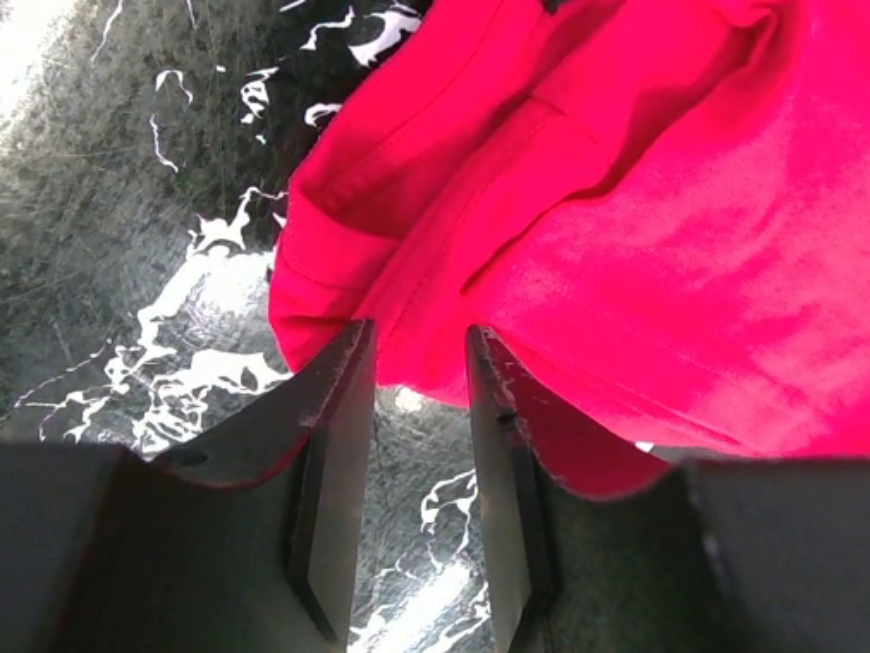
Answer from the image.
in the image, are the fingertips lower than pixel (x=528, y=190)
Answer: Yes
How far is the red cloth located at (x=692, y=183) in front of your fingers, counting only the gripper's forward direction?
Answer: 3.0cm
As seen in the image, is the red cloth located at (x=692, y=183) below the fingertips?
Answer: No
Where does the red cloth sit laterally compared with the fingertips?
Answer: Right: 6.2cm
